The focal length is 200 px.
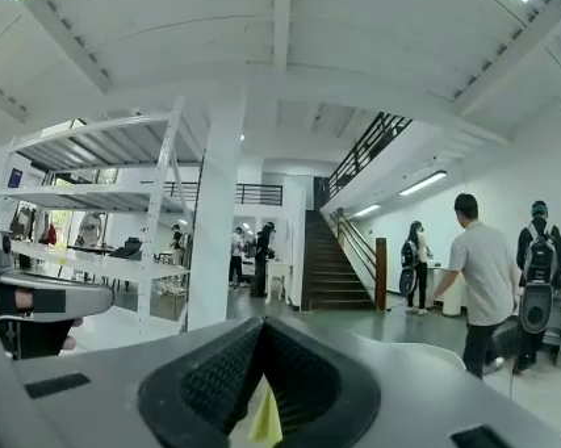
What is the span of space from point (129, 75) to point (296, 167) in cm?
716.7

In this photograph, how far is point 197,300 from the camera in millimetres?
1205

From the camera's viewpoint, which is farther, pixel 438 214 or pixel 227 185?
pixel 438 214

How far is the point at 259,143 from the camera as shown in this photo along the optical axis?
754.8 cm

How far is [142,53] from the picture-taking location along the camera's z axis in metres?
1.247

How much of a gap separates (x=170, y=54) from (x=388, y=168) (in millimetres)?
3614

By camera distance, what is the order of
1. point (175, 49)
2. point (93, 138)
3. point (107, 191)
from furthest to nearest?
point (175, 49) > point (93, 138) > point (107, 191)

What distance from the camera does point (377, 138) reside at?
3983 millimetres

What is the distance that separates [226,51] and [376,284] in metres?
4.029

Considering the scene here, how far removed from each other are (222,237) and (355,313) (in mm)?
2791

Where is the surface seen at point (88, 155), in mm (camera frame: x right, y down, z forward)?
(-1677, -606, 1236)

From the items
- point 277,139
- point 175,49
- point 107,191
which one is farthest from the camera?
point 277,139

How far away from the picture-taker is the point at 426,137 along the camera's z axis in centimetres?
225.6

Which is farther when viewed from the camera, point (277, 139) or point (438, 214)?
point (277, 139)

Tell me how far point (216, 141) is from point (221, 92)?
1.711ft

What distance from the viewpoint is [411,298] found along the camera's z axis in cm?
312.7

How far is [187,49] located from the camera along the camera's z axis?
133.1 cm

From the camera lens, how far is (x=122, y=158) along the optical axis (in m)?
1.365

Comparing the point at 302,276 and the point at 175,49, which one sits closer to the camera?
the point at 175,49

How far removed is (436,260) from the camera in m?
3.372

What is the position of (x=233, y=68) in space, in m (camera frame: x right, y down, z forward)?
(-0.426, -1.485, 1.563)

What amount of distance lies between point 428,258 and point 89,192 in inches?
180.97

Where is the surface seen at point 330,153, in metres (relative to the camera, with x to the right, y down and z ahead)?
(2.061, -2.880, 7.746)
